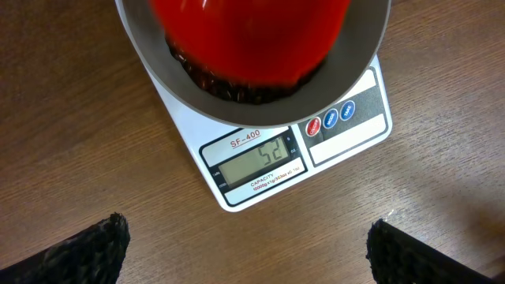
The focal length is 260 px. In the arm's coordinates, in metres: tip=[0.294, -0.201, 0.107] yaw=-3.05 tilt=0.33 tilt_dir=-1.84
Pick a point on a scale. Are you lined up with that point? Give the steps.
Scale: at (253, 161)
Going straight down, the gripper lands at: (236, 168)
Gap right in the image ≈ 0.013 m
Gap up in the image ≈ 0.005 m
Image right, in the arm's axes = (cos(yaw), sin(yaw)) = (cos(-3.05), sin(-3.05)) = (-0.996, -0.091)
Image up, in the arm's axes = (-sin(yaw), cos(yaw)) = (0.091, -0.996)
Move = gap right × image right + gap up × image up = 0.013 × (-0.996, -0.091) + 0.005 × (0.091, -0.996) = (-0.012, -0.006) m
Goal = tip + move = (0.294, -0.201) + (-0.012, -0.006) = (0.282, -0.207) m
Distance to move = √((-0.012)² + (-0.006)²) = 0.013 m
Lined up (within 0.02 m)? 0.013 < 0.02, so yes
